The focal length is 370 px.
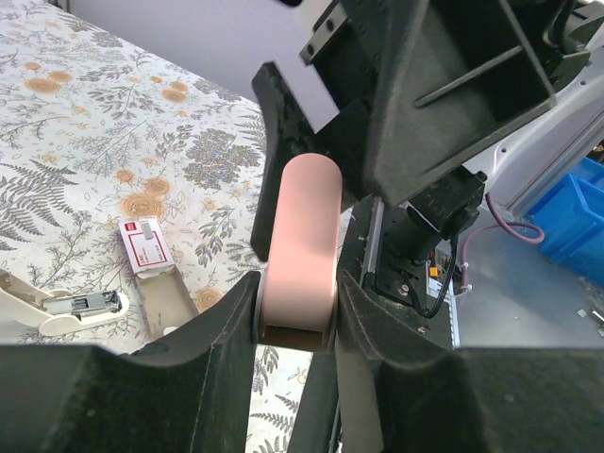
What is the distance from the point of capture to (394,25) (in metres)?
0.12

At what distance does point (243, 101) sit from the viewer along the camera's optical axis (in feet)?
2.25

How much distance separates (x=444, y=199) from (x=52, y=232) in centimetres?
40.9

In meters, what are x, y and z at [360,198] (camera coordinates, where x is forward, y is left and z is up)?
(0.225, -0.034, 0.020)

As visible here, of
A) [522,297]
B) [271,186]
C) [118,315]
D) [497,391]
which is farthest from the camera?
[522,297]

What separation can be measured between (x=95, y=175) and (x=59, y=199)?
0.06 m

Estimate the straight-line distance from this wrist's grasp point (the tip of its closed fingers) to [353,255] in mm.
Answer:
354

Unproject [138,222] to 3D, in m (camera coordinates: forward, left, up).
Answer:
(0.379, 0.172, 0.009)

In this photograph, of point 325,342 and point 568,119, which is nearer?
point 325,342

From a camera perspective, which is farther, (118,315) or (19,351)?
(118,315)

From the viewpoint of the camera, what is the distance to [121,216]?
393 mm

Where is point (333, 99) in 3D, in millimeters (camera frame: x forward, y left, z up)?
(219, -18, 79)

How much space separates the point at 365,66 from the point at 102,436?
0.666 feet

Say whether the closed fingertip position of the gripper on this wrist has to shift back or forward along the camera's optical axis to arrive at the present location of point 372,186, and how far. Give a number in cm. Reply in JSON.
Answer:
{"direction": "back", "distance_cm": 4.5}

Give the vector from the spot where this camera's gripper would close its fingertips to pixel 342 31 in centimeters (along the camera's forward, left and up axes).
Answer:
(4.3, -2.4, 12.4)

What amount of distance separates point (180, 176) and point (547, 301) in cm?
58.7

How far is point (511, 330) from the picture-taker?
49.4 cm

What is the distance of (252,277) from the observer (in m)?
0.13

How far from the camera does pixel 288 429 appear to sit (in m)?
0.30

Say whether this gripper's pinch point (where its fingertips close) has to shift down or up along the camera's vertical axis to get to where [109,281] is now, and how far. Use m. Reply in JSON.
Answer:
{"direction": "down", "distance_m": 0.028}

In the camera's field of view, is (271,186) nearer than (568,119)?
Yes

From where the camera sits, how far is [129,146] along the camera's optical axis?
480mm

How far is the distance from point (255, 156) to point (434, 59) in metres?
0.46

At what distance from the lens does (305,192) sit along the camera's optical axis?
127 mm

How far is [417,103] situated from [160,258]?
30.6cm

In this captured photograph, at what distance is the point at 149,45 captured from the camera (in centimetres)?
74.8

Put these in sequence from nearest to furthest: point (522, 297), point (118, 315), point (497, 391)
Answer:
point (497, 391) → point (118, 315) → point (522, 297)
